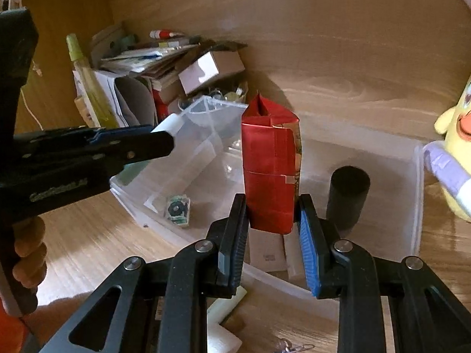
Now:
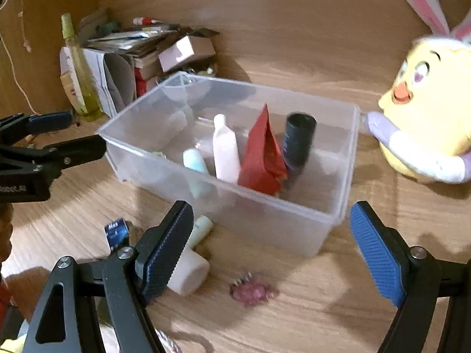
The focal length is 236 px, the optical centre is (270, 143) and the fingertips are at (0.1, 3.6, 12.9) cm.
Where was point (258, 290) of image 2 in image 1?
out of view
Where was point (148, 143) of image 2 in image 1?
[173, 179]
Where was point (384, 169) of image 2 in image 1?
[441, 210]
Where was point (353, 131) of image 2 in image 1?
[418, 182]
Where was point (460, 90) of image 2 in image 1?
out of view
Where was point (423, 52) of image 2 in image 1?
out of view
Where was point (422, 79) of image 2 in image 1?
out of view
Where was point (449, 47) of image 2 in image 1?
out of view
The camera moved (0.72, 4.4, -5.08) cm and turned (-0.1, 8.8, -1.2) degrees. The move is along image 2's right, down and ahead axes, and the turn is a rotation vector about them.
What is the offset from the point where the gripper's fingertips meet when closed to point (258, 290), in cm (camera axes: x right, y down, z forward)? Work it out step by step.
In image 1: out of view, so can't triangulate
Depth ≈ 16.9 cm
Right of the camera ≈ -1.0 cm
Down from the camera ≈ 12.2 cm
From the fingertips = (right, down, depth) − fingertips = (-1.0, 12.2, 16.9) − (0.1, 3.6, 12.9) = (-1.1, 8.6, 4.0) cm
Between the fingers? no
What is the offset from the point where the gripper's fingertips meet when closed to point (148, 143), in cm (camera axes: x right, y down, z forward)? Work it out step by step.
In image 1: (173, 179)
Lens distortion: too large to triangulate
Depth ≈ 28.7 cm
Right of the camera ≈ -16.4 cm
Down from the camera ≈ -0.1 cm
From the fingertips = (right, down, depth) − fingertips = (-16.4, -0.1, 28.7) − (0.1, 3.6, 12.9) = (-16.5, -3.7, 15.8) cm
Between the fingers? no
